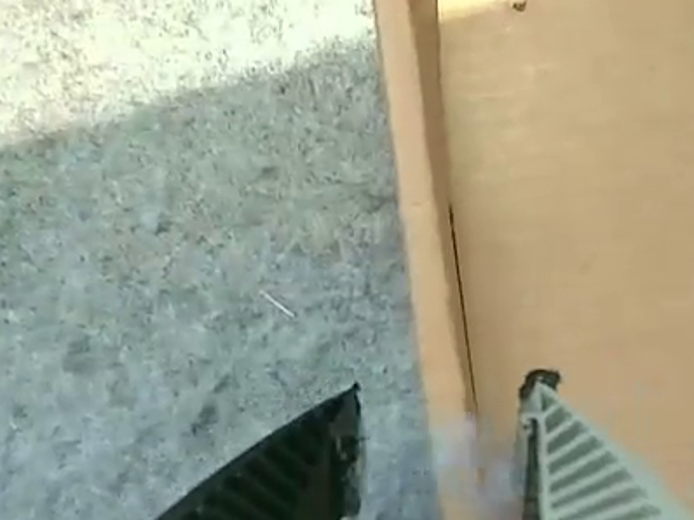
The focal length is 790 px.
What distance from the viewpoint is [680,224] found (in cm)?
14.5

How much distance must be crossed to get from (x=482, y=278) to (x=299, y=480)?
5.8 centimetres

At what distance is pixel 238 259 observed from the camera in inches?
6.29

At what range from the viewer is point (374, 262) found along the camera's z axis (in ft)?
0.51

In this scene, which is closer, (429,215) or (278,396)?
(429,215)

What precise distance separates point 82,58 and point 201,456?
0.09 m

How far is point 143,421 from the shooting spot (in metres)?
0.16

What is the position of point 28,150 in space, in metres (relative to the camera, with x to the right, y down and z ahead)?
(-0.066, -0.023, 0.169)

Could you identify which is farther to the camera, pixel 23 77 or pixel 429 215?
pixel 23 77

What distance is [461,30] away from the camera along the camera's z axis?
0.505 ft

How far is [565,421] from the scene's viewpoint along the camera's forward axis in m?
0.12

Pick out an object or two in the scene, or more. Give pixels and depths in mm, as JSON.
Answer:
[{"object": "box", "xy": [417, 143], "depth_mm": 113}]

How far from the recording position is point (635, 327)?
0.474 feet

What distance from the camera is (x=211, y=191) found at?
162mm

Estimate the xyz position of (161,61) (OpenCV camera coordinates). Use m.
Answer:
(-0.038, -0.041, 0.166)

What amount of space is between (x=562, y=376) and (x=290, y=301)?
5.5cm

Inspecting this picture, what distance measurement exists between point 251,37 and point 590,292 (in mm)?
84
